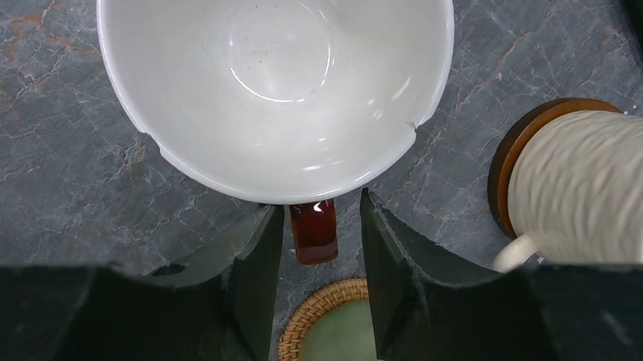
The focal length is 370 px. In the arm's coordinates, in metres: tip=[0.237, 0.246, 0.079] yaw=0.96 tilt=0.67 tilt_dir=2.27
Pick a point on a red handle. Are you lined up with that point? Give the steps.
Red handle: pixel (311, 215)
Where the gripper would land if it went straight down: (322, 199)
Gap right in the image ≈ -0.007 m
Gap up in the image ≈ -0.002 m
Image right, in the arm's axes = (cos(yaw), sin(yaw)) = (cos(0.96), sin(0.96)) = (0.574, 0.819)
Image up, in the arm's axes = (-sin(yaw), cos(yaw)) = (-0.819, 0.574)
Move = gap right × image right + gap up × image up = -0.007 × (0.574, 0.819) + (-0.002) × (-0.819, 0.574) = (-0.002, -0.007) m
Target = tip + move = (0.237, 0.246) + (-0.002, -0.007) = (0.235, 0.239) m
Length of the move = √((-0.002)² + (-0.007)²) = 0.007 m
Lined up (within 0.02 m)? 0.007 < 0.02, so yes
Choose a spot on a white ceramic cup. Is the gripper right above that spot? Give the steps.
White ceramic cup: pixel (276, 50)
Where the gripper would land if it went straight down: (322, 199)
Gap right in the image ≈ -0.013 m
Gap up in the image ≈ 0.060 m
Image right, in the arm's axes = (cos(yaw), sin(yaw)) = (cos(0.96), sin(0.96)) = (0.574, 0.819)
Image up, in the arm's axes = (-sin(yaw), cos(yaw)) = (-0.819, 0.574)
Move = gap right × image right + gap up × image up = -0.013 × (0.574, 0.819) + 0.060 × (-0.819, 0.574) = (-0.057, 0.024) m
Target = tip + move = (0.237, 0.246) + (-0.057, 0.024) = (0.180, 0.270) m
Length of the move = √((-0.057)² + 0.024²) = 0.062 m
Lined up (within 0.02 m)? 0.062 ≥ 0.02, so no
